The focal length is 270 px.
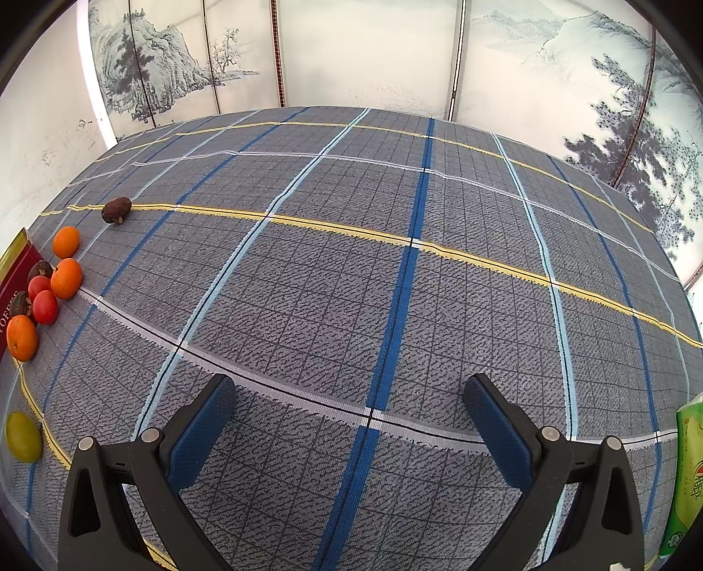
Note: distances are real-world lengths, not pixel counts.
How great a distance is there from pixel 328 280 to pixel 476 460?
4.58 inches

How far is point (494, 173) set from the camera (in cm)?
23.6

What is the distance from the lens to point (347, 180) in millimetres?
212

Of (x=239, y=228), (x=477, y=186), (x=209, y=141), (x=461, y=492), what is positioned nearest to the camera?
(x=461, y=492)

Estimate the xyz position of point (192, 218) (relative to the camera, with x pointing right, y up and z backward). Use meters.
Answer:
(-0.129, 0.065, -0.188)

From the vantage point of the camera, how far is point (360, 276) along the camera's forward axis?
14.9 cm

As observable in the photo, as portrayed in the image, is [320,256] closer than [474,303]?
No

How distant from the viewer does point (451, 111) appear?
1.815 feet

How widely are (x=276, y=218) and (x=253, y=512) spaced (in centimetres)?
17.6

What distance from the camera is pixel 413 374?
4.54 inches

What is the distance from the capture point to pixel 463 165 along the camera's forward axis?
24.0 cm

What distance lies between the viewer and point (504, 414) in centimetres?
7.3

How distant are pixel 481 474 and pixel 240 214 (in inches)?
8.62

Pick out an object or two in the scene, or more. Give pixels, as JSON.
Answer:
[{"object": "tin", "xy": [16, 275]}, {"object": "yellow-green fruit", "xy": [24, 437]}, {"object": "green packet", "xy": [690, 475]}]

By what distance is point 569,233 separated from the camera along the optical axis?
18.3cm

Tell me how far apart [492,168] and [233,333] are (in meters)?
0.29

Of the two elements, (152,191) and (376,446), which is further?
(152,191)

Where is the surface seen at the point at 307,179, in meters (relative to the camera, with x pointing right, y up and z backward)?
(-0.036, 0.102, -0.214)
